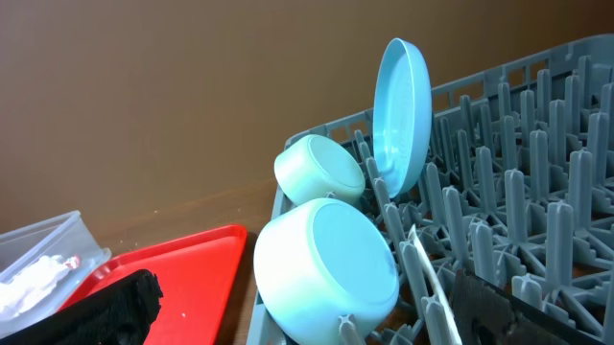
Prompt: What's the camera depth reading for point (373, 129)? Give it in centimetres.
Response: 46.8

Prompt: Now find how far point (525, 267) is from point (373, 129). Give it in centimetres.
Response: 26.6

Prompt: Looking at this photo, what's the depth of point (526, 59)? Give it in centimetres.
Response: 46.3

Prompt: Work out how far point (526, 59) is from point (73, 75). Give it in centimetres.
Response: 78.7

